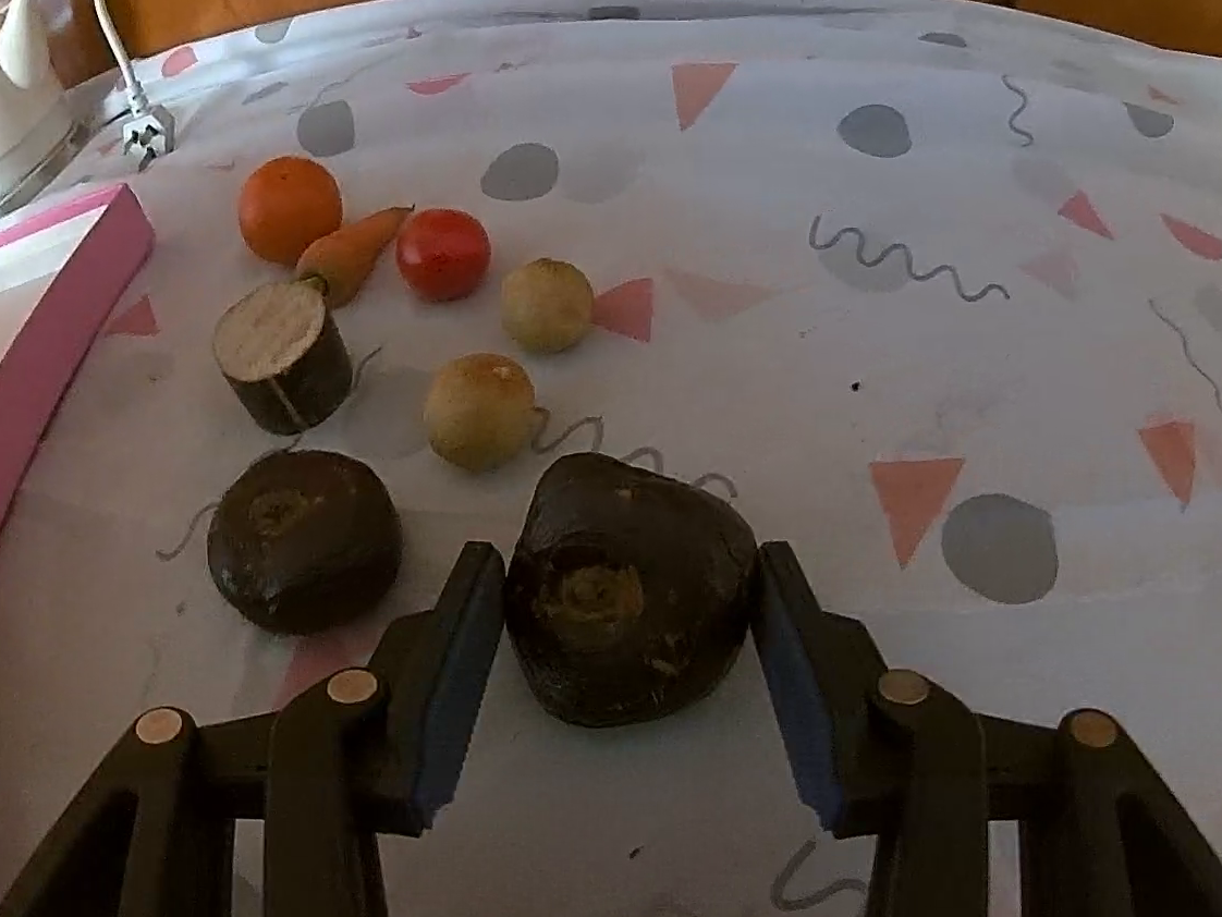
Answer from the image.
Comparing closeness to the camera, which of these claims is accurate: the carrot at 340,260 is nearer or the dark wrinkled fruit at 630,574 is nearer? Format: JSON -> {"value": "the dark wrinkled fruit is nearer"}
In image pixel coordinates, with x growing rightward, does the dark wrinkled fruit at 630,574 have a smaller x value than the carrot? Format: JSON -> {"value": "no"}
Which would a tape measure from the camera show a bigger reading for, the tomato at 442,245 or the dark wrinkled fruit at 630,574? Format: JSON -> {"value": "the tomato"}
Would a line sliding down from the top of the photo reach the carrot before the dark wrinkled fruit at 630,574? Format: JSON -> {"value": "yes"}
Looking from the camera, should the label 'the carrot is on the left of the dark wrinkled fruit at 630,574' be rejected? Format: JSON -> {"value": "no"}
